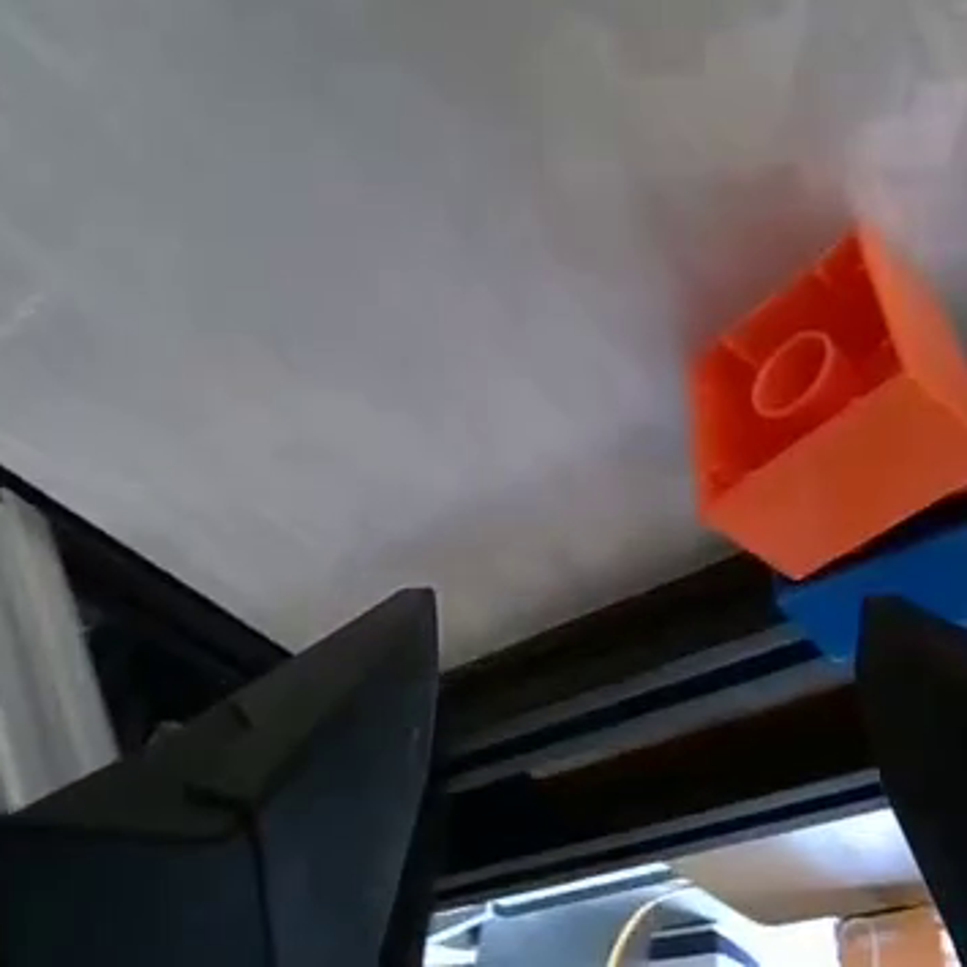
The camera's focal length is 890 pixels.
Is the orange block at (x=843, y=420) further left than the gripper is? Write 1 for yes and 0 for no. 0
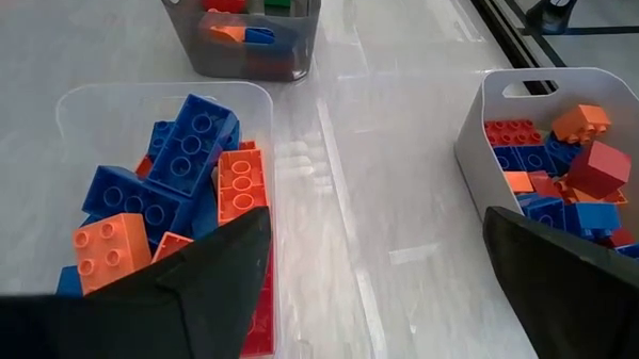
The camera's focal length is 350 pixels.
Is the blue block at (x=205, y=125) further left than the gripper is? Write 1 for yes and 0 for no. 1
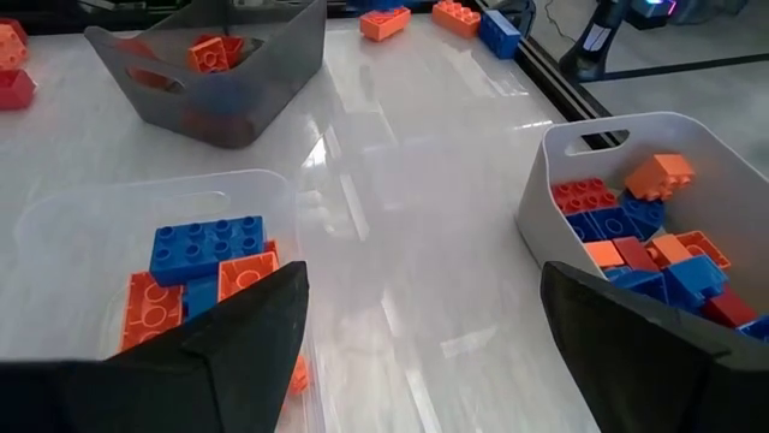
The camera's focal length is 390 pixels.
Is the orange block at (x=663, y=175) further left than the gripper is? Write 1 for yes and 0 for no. 0
